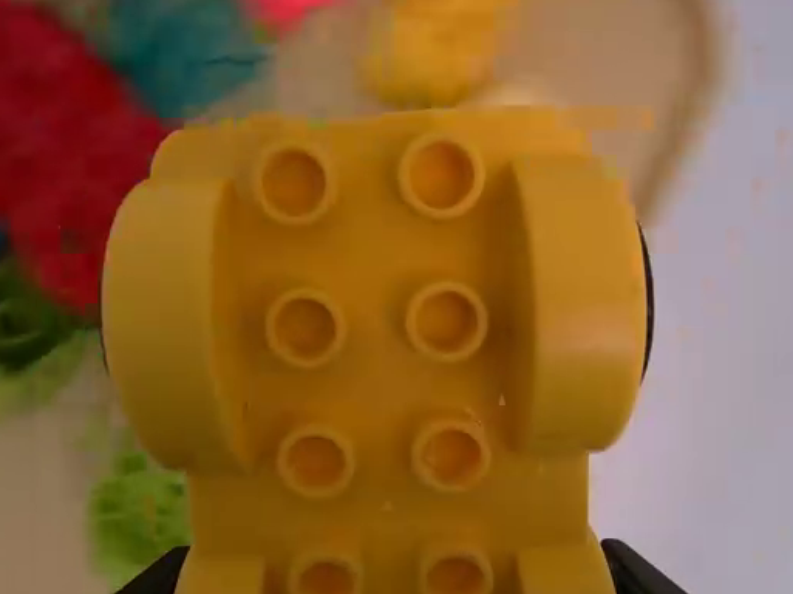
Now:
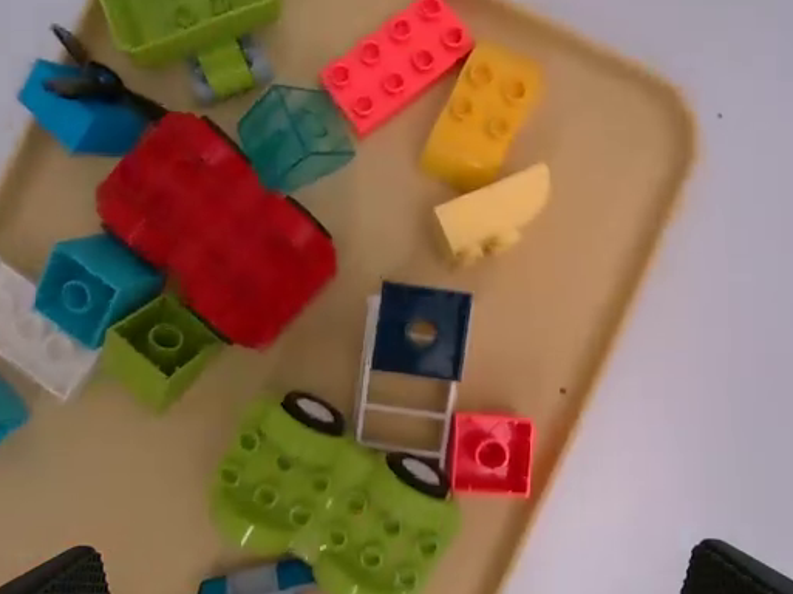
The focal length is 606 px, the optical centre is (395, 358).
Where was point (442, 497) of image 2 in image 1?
hidden
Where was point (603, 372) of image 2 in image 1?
hidden
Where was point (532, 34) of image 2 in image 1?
out of view
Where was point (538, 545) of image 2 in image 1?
hidden
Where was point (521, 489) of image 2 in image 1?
hidden
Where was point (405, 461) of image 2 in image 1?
hidden
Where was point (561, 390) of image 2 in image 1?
hidden
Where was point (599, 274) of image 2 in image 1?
hidden
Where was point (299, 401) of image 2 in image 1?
hidden
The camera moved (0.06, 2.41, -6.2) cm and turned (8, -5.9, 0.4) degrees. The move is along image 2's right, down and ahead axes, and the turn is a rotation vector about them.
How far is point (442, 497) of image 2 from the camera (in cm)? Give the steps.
Same point in image 1: hidden, so can't triangulate
Depth by eye ≈ 23.4 cm
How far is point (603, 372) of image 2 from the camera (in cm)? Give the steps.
Same point in image 1: hidden, so can't triangulate
Depth by eye ≈ 26.3 cm
